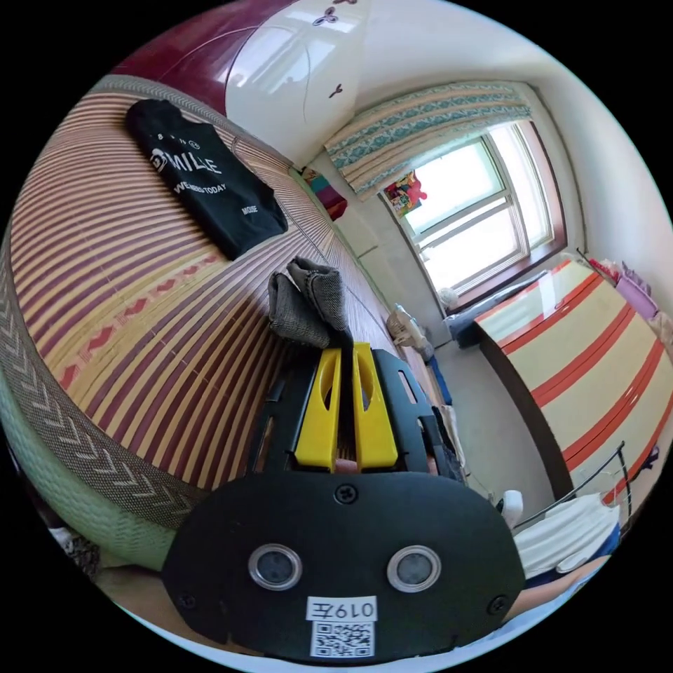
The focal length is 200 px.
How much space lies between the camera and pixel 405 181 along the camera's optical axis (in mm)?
1942

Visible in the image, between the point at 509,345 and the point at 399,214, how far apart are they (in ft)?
6.823

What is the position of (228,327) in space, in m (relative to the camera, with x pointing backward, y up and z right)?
(-0.260, 0.019, -0.163)

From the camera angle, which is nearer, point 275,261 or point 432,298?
point 275,261

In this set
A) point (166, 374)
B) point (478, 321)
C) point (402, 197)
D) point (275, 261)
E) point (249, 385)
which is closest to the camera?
point (166, 374)

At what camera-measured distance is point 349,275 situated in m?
1.277

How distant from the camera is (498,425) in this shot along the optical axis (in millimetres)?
1891

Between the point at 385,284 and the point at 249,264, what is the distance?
8.057 feet

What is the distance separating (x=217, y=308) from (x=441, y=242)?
3.173m

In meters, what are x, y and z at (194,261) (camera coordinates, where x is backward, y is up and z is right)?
(-0.241, 0.122, -0.226)

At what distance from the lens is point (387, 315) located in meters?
2.151

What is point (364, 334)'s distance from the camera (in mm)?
817

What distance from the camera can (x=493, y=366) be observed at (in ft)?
7.512

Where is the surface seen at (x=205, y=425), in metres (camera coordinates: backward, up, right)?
(-0.169, -0.091, -0.144)

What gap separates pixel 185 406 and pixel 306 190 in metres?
2.115

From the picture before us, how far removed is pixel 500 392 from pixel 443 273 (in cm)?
200.1

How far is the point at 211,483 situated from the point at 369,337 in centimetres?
78.0

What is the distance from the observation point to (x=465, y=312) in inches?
102.04

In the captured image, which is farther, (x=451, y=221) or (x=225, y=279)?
(x=451, y=221)

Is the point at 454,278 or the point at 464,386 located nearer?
the point at 464,386

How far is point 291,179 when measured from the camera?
4.205 ft

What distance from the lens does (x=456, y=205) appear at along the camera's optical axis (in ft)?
7.193

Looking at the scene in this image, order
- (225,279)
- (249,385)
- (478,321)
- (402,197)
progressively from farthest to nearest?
(478,321)
(402,197)
(225,279)
(249,385)
